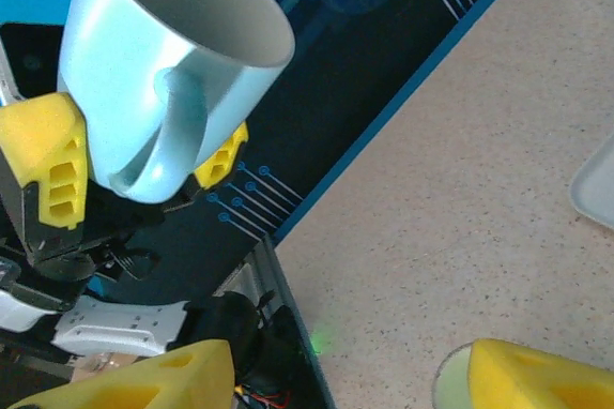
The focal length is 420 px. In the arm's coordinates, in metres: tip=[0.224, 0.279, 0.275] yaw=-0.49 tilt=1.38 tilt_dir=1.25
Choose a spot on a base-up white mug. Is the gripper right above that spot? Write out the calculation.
Base-up white mug: at (177, 42)
Spot straight below the gripper: below the picture
Gap right in the picture ≈ -0.018 m
Gap up in the picture ≈ 0.091 m
Picture right, in the arm's axes = (cos(yaw), sin(yaw)) = (cos(-0.49), sin(-0.49)) = (0.882, -0.471)
Picture up, in the arm's axes = (-sin(yaw), cos(yaw)) = (0.471, 0.882)
Move = gap right * picture right + gap up * picture up = -0.018 * (0.882, -0.471) + 0.091 * (0.471, 0.882) = (0.027, 0.089) m
Goal = tip + move = (0.224, 0.279) + (0.027, 0.089) = (0.251, 0.368) m
Distance to move = sqrt(0.027^2 + 0.089^2) = 0.093 m
Lined up (within 0.02 m)? 0.093 >= 0.02, so no
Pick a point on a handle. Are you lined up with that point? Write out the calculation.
Handle: at (155, 173)
Spot straight below the gripper: below the picture
Gap right in the picture ≈ -0.043 m
Gap up in the picture ≈ 0.062 m
Picture right, in the arm's axes = (cos(yaw), sin(yaw)) = (cos(-0.49), sin(-0.49)) = (0.882, -0.471)
Picture up, in the arm's axes = (-sin(yaw), cos(yaw)) = (0.471, 0.882)
Move = gap right * picture right + gap up * picture up = -0.043 * (0.882, -0.471) + 0.062 * (0.471, 0.882) = (-0.009, 0.075) m
Goal = tip + move = (0.224, 0.279) + (-0.009, 0.075) = (0.215, 0.354) m
Distance to move = sqrt((-0.009)^2 + 0.075^2) = 0.076 m
Lined up (within 0.02 m)? 0.076 >= 0.02, so no
